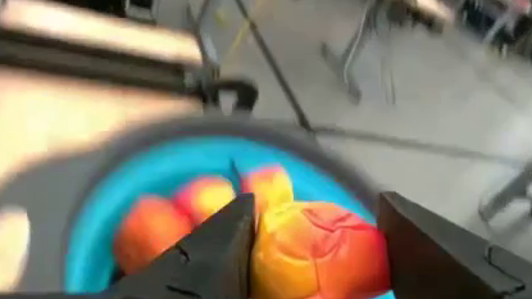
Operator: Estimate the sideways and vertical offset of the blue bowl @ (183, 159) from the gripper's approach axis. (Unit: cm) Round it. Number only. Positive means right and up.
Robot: -6, -4
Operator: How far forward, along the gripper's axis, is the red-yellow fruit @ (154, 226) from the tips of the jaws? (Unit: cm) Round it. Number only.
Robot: 6
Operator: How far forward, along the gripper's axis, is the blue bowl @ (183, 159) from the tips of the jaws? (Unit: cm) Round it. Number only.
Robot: 12
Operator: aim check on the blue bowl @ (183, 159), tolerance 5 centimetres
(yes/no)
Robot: No.
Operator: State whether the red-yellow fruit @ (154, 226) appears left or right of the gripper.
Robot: left
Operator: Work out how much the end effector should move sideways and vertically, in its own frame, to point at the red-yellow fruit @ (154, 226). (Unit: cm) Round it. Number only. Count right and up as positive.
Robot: -6, -5
